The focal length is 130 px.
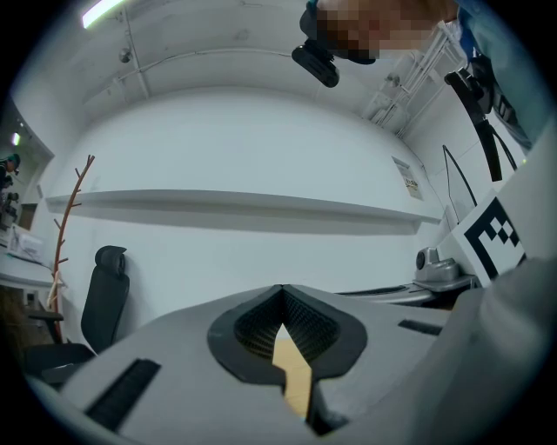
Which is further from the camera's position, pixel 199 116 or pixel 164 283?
pixel 199 116

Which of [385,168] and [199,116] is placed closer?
[199,116]

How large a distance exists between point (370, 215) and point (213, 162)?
46.61 inches

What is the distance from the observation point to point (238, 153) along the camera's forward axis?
28.98 inches

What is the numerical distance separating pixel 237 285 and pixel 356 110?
2.497 m

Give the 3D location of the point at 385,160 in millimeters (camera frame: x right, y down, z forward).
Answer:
(1134, -649, 1093)

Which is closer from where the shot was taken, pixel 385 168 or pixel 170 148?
pixel 170 148

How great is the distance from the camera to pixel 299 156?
2.678 feet

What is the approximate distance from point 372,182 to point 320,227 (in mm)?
582

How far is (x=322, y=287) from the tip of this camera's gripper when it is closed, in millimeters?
727

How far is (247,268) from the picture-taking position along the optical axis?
674 millimetres

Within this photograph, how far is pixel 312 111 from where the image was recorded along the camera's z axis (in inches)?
44.33

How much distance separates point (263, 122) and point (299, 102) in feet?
2.312

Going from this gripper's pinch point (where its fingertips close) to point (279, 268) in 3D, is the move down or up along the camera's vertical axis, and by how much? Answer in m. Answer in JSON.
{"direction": "down", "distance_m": 0.208}

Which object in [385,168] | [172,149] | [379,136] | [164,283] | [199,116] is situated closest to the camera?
[164,283]

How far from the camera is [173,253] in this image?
0.619 meters

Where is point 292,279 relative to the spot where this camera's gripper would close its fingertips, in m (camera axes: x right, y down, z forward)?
(0.069, 0.272, 0.585)

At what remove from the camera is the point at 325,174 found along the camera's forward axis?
31.57 inches

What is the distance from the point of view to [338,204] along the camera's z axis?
772 millimetres

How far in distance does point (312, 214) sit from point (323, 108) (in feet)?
4.557

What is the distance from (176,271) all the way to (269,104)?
1.567 meters

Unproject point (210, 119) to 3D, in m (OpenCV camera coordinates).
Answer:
(-0.552, -0.819, 0.825)

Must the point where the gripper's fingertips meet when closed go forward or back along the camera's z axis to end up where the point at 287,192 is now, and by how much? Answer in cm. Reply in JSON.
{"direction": "forward", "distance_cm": 58.6}

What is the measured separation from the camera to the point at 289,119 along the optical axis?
978 millimetres

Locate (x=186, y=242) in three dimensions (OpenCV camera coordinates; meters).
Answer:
(-0.528, 0.119, 0.656)

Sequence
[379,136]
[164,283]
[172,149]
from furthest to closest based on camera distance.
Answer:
[379,136] > [172,149] > [164,283]

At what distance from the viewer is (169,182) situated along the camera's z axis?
591mm
